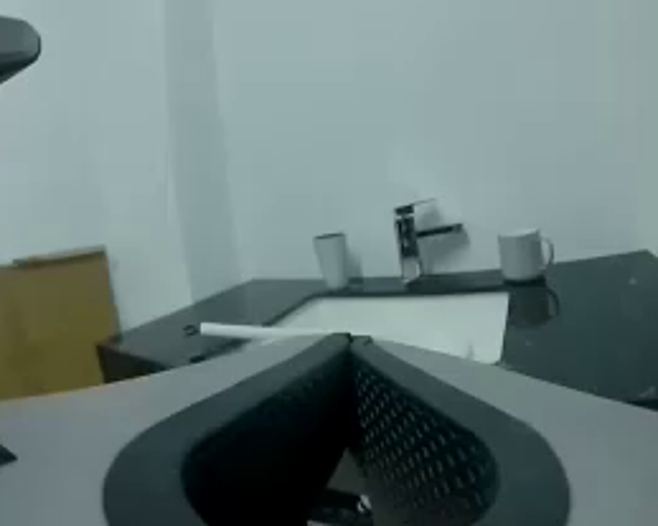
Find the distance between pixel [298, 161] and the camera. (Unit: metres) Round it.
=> 1.13 m
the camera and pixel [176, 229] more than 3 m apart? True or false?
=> false
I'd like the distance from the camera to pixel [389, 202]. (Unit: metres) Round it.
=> 1.03 m
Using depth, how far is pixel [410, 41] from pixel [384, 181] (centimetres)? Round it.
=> 39 cm
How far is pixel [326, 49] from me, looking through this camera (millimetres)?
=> 999 mm
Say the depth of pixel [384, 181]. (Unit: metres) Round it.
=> 1.03 m
